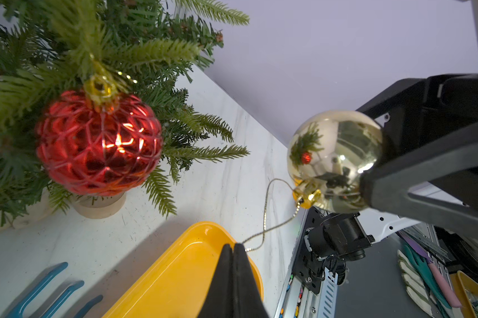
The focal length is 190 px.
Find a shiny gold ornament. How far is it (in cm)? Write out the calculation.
Pixel: (341, 138)
Opposite edges: (332, 211), (336, 111)
Span in pixels = sqrt((336 - 332)**2 + (211 - 111)**2) = 100 px
True span ~ 5.5 cm
Depth = focal length * true span / span in pixels = 190 * 5.5 / 100 = 10.4 cm
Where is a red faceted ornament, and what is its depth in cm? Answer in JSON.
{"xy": [99, 151], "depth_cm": 8.1}
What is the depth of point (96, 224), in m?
0.311
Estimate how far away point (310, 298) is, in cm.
40.4
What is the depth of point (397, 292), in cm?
52.2
